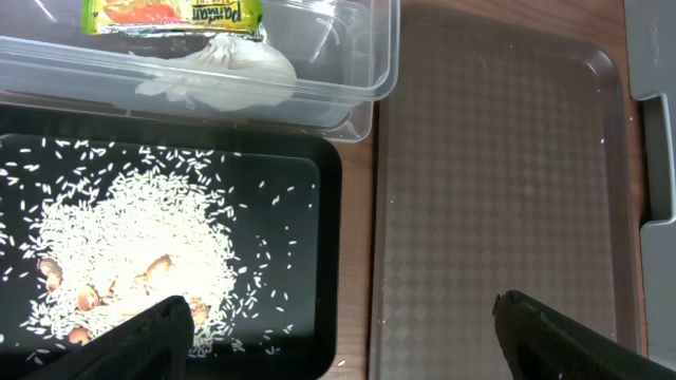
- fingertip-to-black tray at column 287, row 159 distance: 8.8 in
